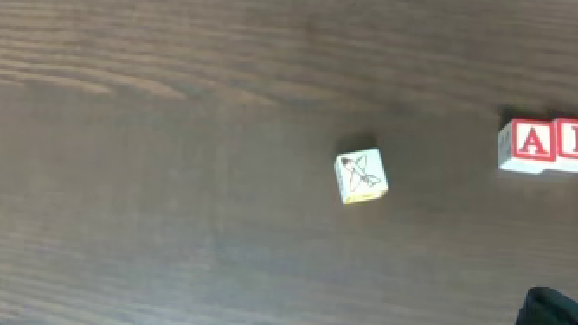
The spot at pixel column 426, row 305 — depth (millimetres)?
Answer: Roughly 408 millimetres.
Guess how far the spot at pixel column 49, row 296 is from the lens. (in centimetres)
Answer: Roughly 41.0 centimetres.
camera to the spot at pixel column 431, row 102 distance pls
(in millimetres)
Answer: Roughly 447 millimetres.
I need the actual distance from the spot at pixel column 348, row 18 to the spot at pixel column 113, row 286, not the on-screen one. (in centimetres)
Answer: Roughly 28.2 centimetres.
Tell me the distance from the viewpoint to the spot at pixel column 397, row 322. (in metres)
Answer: Roughly 0.405 metres.
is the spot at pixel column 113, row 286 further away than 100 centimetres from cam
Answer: No.
